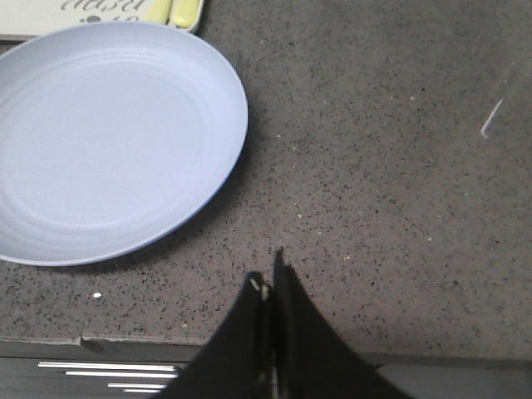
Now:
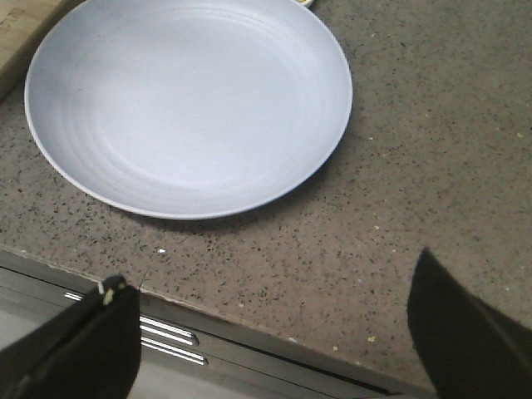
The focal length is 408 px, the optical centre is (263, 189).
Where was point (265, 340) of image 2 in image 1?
hidden
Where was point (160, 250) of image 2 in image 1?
[94, 295]
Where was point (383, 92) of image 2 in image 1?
[282, 91]
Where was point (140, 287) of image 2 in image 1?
[81, 335]
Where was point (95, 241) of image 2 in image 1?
[28, 304]
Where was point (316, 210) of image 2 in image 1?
[240, 215]
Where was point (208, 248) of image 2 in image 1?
[142, 280]
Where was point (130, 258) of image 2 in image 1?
[66, 311]
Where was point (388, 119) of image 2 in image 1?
[291, 114]
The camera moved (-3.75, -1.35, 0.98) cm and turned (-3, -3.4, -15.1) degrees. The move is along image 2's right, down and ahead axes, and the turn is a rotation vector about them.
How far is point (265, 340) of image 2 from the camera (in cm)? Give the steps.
In image 1: hidden, so can't triangulate
Depth by eye ≈ 24.7 cm
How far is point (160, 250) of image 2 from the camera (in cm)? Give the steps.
In image 1: (94, 295)
Lens distortion: small
With the camera's turn undone = (94, 295) rotated by (3, 3.4, 15.1) degrees = (105, 228)
Shift in x = 105 − 160 = -55 px
Pixels from centre = 105 − 263 = -158 px
Depth = (focal length × move right − pixels from centre × move ahead) ÷ shift = (408 × (-3.75) − (-158) × 0.98) ÷ (-55) = (-1530 − (-154.84)) ÷ (-55) = -1375.16 ÷ (-55) = 25.0 cm
